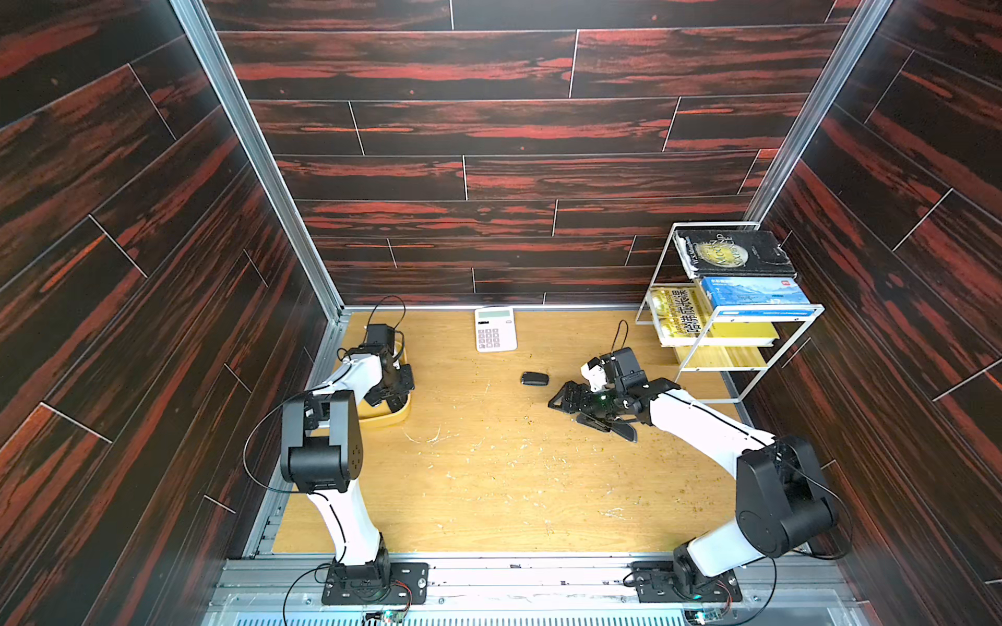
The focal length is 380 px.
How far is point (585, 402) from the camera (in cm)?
79.4
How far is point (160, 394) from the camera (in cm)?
62.8
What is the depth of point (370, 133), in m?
0.84
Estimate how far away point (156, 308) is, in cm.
61.6
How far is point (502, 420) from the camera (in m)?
0.99
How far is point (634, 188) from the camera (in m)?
0.93
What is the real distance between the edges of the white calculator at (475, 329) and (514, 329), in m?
0.12
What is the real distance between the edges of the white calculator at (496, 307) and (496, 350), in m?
0.14
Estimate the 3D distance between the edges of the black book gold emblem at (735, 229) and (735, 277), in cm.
14.5
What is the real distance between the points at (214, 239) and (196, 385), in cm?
28.3
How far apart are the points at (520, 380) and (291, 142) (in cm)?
78.1
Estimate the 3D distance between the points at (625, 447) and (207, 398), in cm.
90.6
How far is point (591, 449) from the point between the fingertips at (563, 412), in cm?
13.0
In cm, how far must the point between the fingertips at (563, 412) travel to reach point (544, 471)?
14.8
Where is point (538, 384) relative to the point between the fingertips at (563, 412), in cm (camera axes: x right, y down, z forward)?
-4.0, -4.8, 16.3
